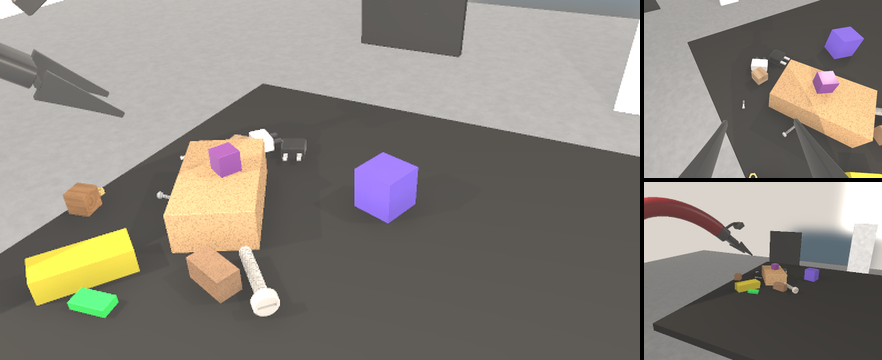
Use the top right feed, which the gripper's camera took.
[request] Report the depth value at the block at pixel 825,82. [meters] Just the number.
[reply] 0.241
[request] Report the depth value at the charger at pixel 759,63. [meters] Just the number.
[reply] 0.363
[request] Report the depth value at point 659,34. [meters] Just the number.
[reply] 1.976
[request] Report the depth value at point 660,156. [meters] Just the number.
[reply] 1.062
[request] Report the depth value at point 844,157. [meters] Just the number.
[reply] 0.255
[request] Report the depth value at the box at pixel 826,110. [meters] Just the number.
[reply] 0.244
